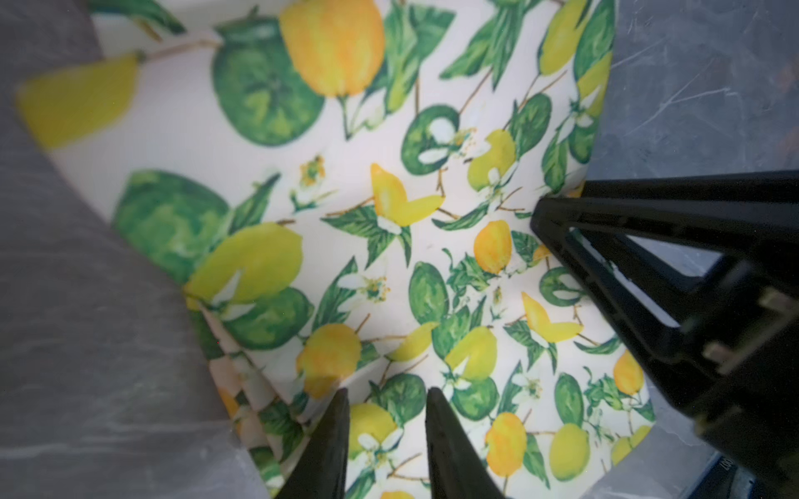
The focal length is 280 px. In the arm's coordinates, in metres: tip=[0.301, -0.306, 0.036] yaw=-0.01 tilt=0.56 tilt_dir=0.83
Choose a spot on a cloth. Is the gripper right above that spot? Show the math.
Cloth: at (389, 216)
Spot straight below the gripper: (379, 393)
Offset right in the image ≈ -0.002 m
Offset up in the image ≈ 0.059 m
Image right, in the arm's axes = (cos(yaw), sin(yaw)) = (cos(-0.01), sin(-0.01)) = (1.000, -0.010)
Image up, in the arm's axes = (-sin(yaw), cos(yaw)) = (0.010, 1.000)
Move = offset right × image right + offset up × image up = -0.002 × (1.000, -0.010) + 0.059 × (0.010, 1.000) = (-0.001, 0.059) m
Goal = tip + move = (0.301, -0.306) + (-0.001, 0.059) = (0.300, -0.247) m
Distance to move = √((-0.001)² + 0.059²) = 0.059 m
Lined up (within 0.02 m)? 0.059 ≥ 0.02, so no
